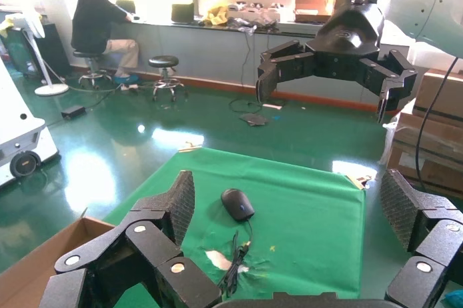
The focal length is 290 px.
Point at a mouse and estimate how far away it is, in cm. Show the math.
Position in the image: (237, 203)
Edge pixels: (227, 189), (247, 219)
Span in the image = sqrt((247 - 227)^2 + (219 - 189)^2) = 36 px
Real span: about 9.2 cm
Depth = focal length * real span / span in the image = 290 * 9.2 / 36 = 74.1 cm
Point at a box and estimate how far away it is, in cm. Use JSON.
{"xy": [15, 290], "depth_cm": 51.2}
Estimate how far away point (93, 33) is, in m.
3.246
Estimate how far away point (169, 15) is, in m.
3.363
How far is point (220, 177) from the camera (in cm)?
82.7
